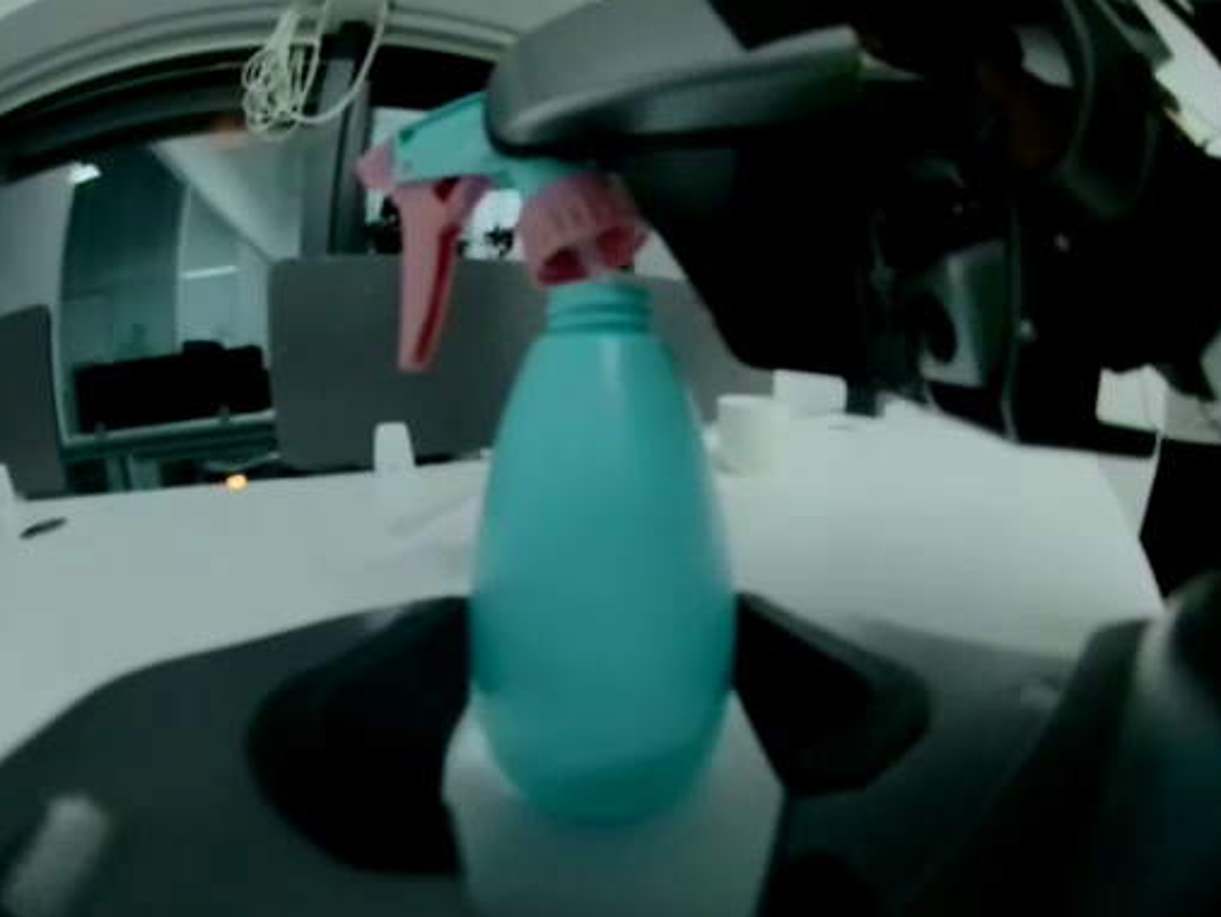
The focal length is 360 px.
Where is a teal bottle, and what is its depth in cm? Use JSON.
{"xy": [604, 597], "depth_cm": 6.1}
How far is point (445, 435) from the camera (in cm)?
41.5
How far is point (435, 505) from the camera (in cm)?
30.2
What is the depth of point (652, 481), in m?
0.065
